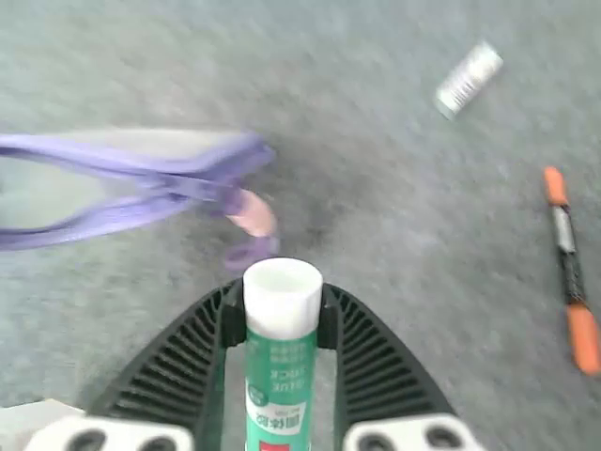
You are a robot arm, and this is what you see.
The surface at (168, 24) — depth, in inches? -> Around 15.7 in.
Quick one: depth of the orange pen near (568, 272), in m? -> 0.298 m.
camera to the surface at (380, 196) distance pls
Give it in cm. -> It's about 33.3 cm away.
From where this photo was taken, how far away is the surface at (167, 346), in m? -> Close to 0.097 m.
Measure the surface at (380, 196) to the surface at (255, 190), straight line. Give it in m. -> About 0.102 m apart.
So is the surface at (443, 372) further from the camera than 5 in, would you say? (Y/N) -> Y
